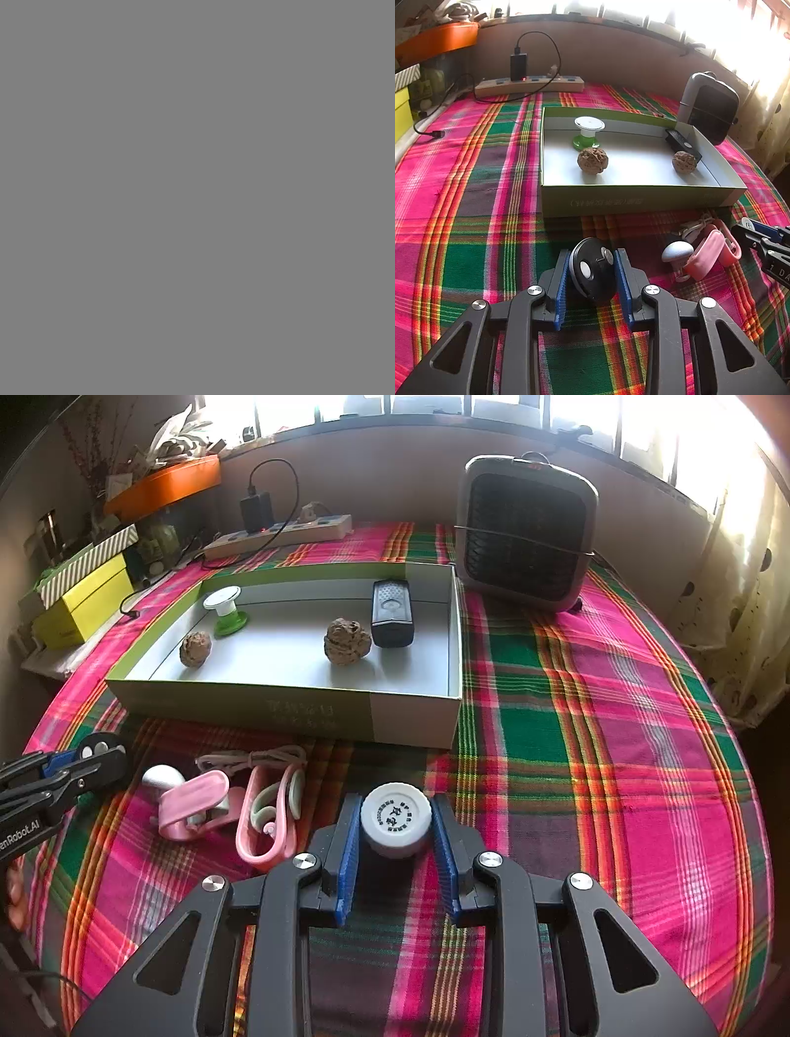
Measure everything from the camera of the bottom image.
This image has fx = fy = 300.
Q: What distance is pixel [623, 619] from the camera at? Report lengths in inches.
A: about 9.6 inches
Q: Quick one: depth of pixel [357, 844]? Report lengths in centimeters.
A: about 9.8 centimeters
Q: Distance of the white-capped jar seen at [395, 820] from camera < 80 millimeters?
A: no
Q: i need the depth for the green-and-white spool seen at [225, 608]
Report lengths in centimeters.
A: about 20.5 centimeters
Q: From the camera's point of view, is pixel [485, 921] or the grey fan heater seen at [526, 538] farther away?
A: the grey fan heater seen at [526, 538]
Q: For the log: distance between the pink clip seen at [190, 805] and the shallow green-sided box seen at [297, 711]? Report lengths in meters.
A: about 0.066 meters
